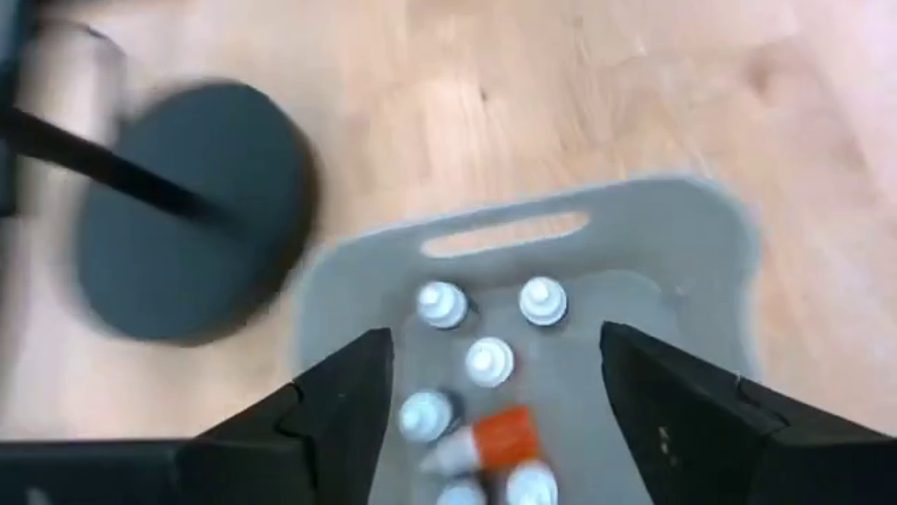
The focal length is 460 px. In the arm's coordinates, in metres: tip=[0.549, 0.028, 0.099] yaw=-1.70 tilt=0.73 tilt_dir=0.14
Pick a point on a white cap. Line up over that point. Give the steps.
White cap: at (543, 296)
Spot straight below the gripper: (527, 374)
Error right in the image ≈ 0.010 m
Error up in the image ≈ 0.024 m
Image right, in the arm's axes = (cos(yaw), sin(yaw)) = (cos(-1.70), sin(-1.70)) = (-0.129, -0.992)
Image up, in the arm's axes = (-sin(yaw), cos(yaw)) = (0.992, -0.129)
Move = error right × image right + error up × image up = 0.010 × (-0.129, -0.992) + 0.024 × (0.992, -0.129) = (0.023, -0.013) m
Goal = tip + move = (0.549, 0.028) + (0.023, -0.013) = (0.572, 0.015) m
Distance to move = √(0.023² + (-0.013)²) = 0.026 m
Lined up before the move (within 0.02 m)? 0.026 ≥ 0.02, so no
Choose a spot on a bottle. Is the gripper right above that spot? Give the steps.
Bottle: at (496, 442)
Spot straight below the gripper: (527, 374)
Error right in the image ≈ -0.014 m
Error up in the image ≈ -0.027 m
Image right, in the arm's axes = (cos(yaw), sin(yaw)) = (cos(-1.70), sin(-1.70)) = (-0.129, -0.992)
Image up, in the arm's axes = (-sin(yaw), cos(yaw)) = (0.992, -0.129)
Move = error right × image right + error up × image up = -0.014 × (-0.129, -0.992) + (-0.027) × (0.992, -0.129) = (-0.025, 0.017) m
Goal = tip + move = (0.549, 0.028) + (-0.025, 0.017) = (0.524, 0.045) m
Distance to move = √((-0.025)² + 0.017²) = 0.030 m
Lined up (within 0.02 m)? 0.030 ≥ 0.02, so no
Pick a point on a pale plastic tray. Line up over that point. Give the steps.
Pale plastic tray: at (655, 265)
Spot straight below the gripper: (527, 374)
Error right in the image ≈ 0.054 m
Error up in the image ≈ 0.039 m
Image right, in the arm's axes = (cos(yaw), sin(yaw)) = (cos(-1.70), sin(-1.70)) = (-0.129, -0.992)
Image up, in the arm's axes = (-sin(yaw), cos(yaw)) = (0.992, -0.129)
Move = error right × image right + error up × image up = 0.054 × (-0.129, -0.992) + 0.039 × (0.992, -0.129) = (0.032, -0.059) m
Goal = tip + move = (0.549, 0.028) + (0.032, -0.059) = (0.581, -0.031) m
Distance to move = √(0.032² + (-0.059)²) = 0.067 m
Lined up before the move (within 0.02 m)? 0.067 ≥ 0.02, so no
